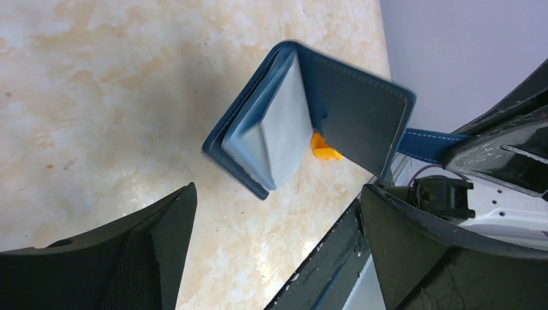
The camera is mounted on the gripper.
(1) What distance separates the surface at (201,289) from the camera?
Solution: 230mm
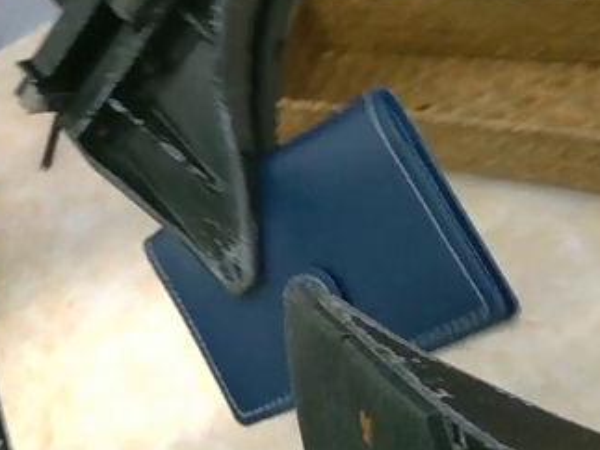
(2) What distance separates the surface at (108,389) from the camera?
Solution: 510mm
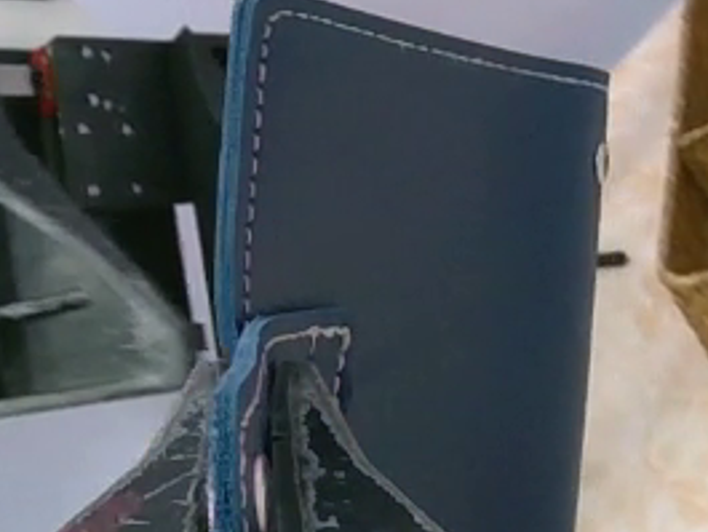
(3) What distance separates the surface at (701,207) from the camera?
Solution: 590mm
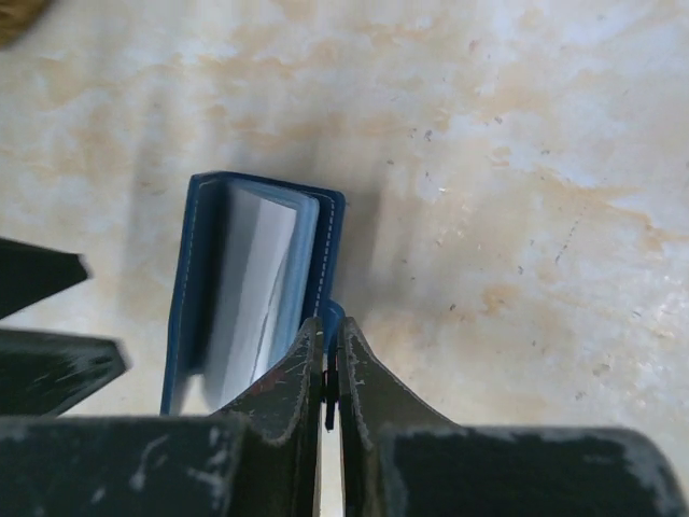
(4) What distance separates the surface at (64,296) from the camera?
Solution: 278mm
